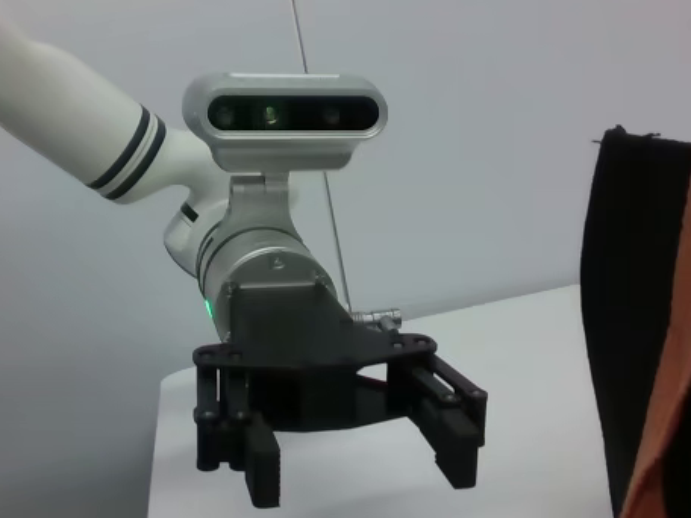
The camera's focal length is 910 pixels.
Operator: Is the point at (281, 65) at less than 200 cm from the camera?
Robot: Yes
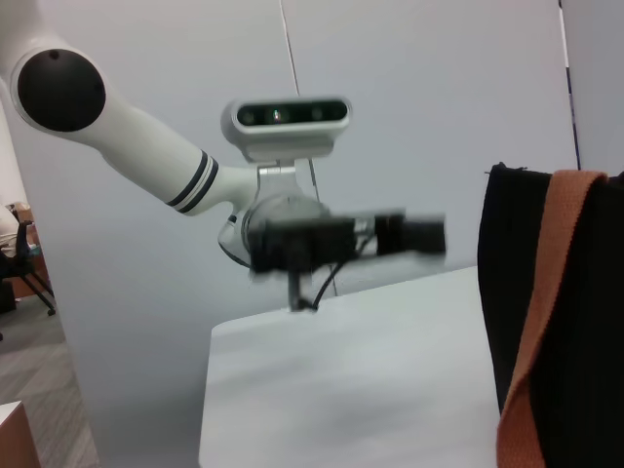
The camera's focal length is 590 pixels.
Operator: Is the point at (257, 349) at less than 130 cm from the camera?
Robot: Yes
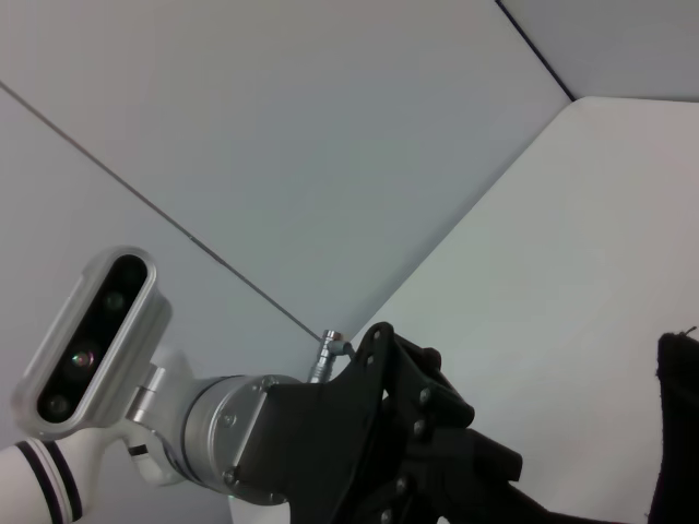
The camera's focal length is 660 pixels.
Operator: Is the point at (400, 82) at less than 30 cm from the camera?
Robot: No
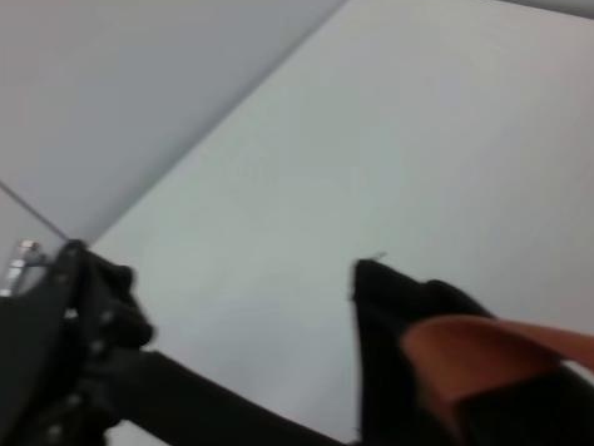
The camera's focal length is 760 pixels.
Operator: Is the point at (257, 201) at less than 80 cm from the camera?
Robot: Yes
